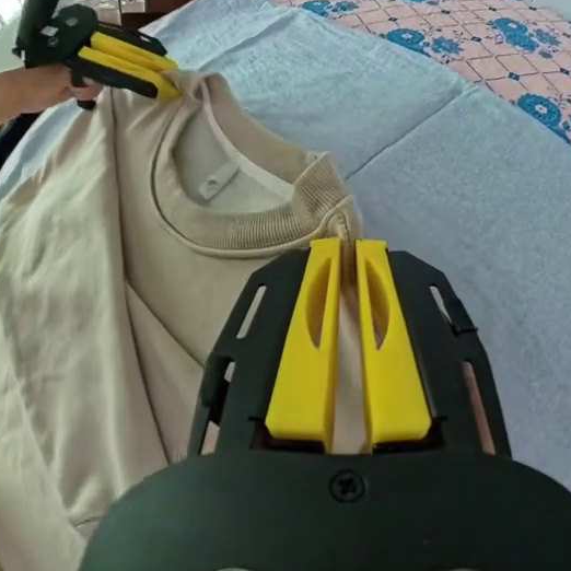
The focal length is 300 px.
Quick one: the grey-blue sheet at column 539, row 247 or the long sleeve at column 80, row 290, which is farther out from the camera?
The long sleeve.
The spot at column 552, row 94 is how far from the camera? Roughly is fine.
18 cm.
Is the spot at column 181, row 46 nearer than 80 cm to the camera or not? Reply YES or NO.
YES.
